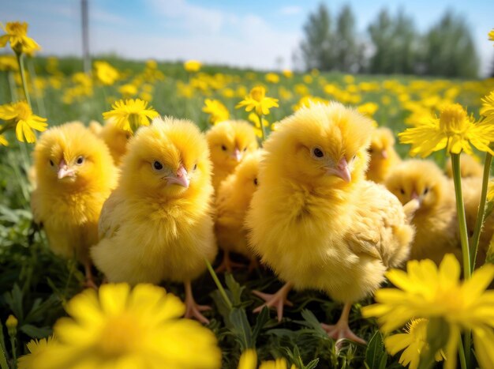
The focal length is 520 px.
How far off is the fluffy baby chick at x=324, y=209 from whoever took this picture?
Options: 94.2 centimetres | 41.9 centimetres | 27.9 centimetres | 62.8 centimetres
27.9 centimetres
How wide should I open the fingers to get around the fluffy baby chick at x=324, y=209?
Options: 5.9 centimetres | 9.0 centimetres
9.0 centimetres
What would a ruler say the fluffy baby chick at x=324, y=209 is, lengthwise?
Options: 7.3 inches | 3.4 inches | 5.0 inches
5.0 inches
